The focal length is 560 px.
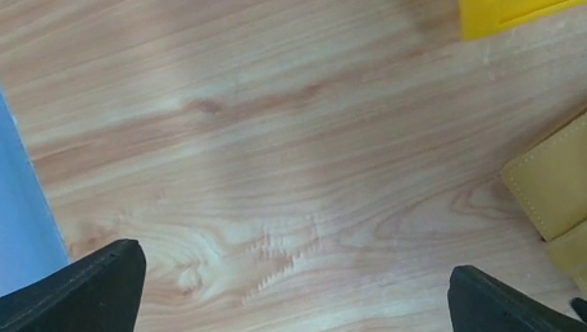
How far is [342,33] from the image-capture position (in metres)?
0.286

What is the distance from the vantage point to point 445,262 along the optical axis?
29.8 cm

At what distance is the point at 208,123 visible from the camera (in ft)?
0.992

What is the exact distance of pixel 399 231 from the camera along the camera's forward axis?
299mm

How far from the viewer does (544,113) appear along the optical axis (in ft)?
0.915

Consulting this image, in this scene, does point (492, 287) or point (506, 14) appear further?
point (506, 14)

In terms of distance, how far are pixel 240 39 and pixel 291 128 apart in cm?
5.4

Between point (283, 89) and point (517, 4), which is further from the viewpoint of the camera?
point (283, 89)

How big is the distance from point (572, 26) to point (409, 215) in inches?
4.78

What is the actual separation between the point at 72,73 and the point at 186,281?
133mm

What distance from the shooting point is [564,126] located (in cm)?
26.6

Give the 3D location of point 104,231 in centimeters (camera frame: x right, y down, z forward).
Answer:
(-11.1, 3.9, 32.2)

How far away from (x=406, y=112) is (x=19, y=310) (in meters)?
0.223

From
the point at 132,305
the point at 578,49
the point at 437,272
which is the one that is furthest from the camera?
the point at 437,272

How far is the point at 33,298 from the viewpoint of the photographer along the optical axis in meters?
0.110

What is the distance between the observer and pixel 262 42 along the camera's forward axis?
0.957 feet

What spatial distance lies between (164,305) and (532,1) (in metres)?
0.250

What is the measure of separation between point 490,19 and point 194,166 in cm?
16.7

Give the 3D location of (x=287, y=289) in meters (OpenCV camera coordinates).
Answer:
(-0.003, 0.070, 0.313)

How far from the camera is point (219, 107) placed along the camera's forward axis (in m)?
0.300

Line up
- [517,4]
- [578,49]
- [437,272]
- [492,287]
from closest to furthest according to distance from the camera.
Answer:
[492,287] → [517,4] → [578,49] → [437,272]

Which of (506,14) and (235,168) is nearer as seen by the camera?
(506,14)

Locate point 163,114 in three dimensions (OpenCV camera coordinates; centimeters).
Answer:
(-7.1, -2.8, 30.5)
